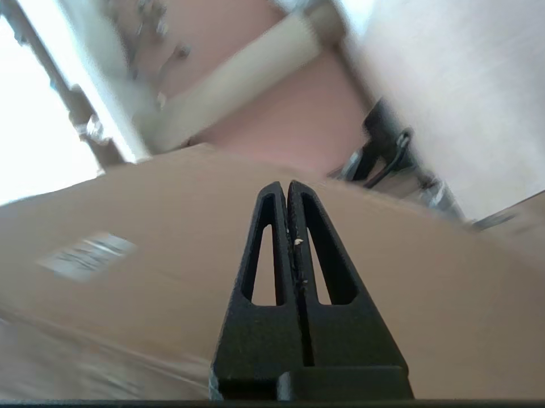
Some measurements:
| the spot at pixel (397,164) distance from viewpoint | 1.297 m |
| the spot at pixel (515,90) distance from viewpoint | 0.459 m |
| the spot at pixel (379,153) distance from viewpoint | 1.336 m |
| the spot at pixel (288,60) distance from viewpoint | 1.306 m |
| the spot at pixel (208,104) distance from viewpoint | 1.325 m |
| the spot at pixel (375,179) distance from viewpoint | 1.288 m |
